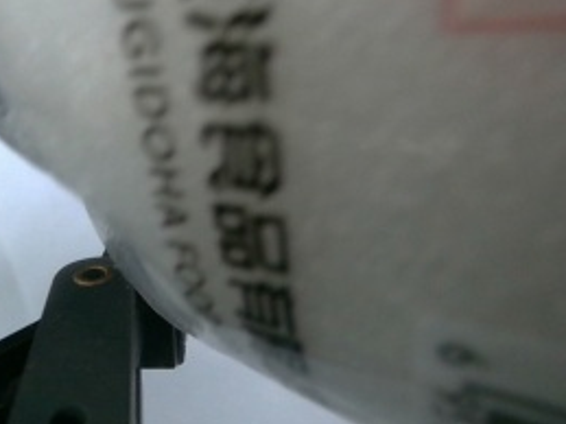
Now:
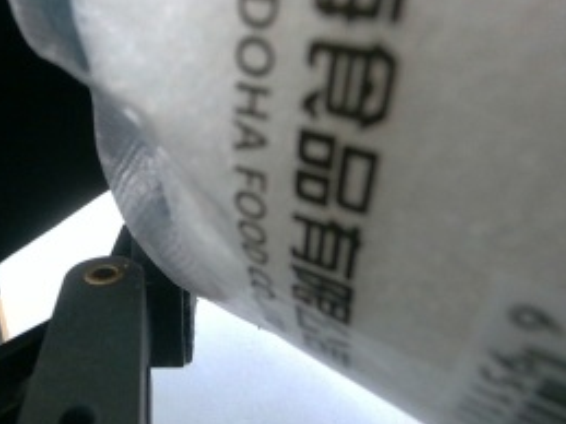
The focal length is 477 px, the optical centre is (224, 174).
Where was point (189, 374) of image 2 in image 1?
hidden
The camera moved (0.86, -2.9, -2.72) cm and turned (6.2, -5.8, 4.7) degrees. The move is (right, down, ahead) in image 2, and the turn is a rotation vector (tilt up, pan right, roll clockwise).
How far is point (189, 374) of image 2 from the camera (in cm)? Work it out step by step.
Match in image 1: hidden, so can't triangulate
Estimated depth ≈ 26.3 cm
